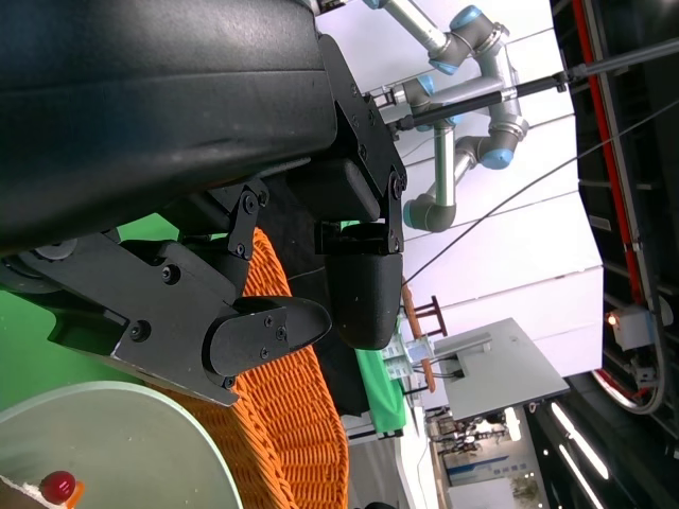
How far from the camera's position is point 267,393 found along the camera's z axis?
45.8cm

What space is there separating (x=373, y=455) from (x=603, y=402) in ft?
13.541

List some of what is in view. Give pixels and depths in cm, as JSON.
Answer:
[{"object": "cherry", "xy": [58, 486], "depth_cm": 19.1}, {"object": "basket wall", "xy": [297, 424], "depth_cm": 47.1}]

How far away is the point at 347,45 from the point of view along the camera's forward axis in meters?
1.834

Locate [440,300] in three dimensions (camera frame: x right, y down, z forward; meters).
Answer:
(0.496, 0.236, 2.177)

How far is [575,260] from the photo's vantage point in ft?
6.684

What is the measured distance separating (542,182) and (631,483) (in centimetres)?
544.9

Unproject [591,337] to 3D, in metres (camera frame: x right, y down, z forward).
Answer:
(1.327, 0.445, 2.218)

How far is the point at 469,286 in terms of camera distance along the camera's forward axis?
7.010 ft

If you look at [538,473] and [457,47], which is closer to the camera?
[457,47]

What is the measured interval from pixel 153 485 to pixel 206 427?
0.269 ft

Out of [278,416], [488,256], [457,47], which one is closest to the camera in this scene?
[278,416]

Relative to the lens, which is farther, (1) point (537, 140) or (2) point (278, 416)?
(1) point (537, 140)

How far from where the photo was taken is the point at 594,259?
2021 millimetres

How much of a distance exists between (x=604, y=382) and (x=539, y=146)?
490.2 centimetres

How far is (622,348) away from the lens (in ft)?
14.763

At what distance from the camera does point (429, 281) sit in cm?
215.5

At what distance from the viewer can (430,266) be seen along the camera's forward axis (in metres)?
2.140
